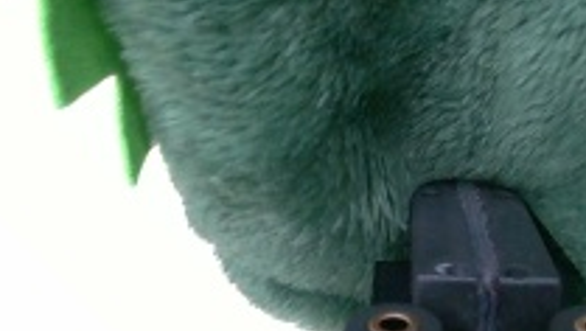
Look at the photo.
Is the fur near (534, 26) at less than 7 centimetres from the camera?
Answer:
nope
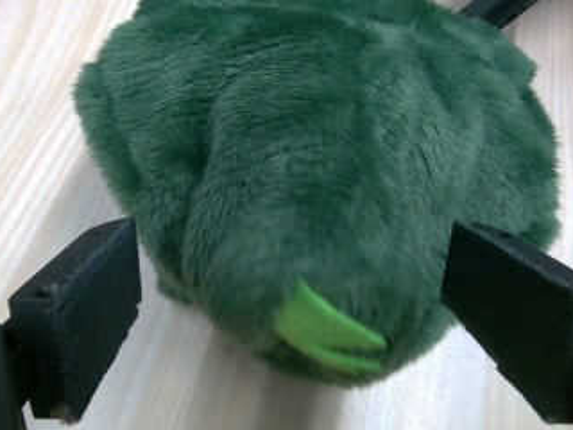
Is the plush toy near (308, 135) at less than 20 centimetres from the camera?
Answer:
yep
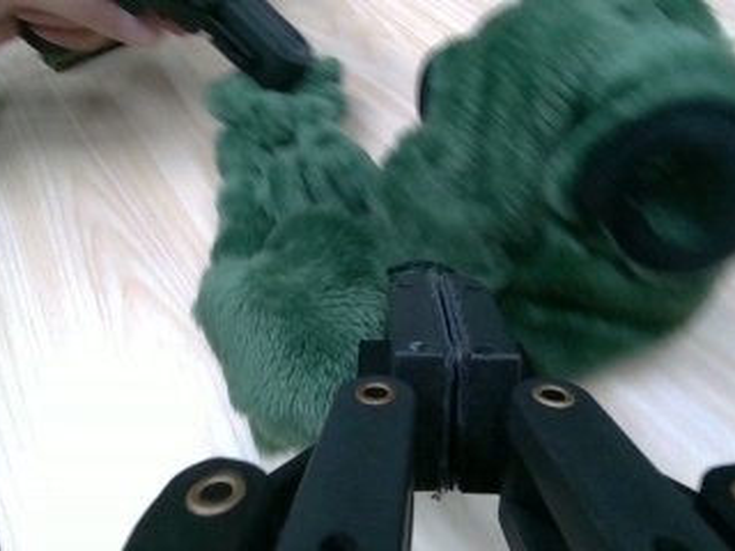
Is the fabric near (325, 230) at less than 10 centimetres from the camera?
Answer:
nope
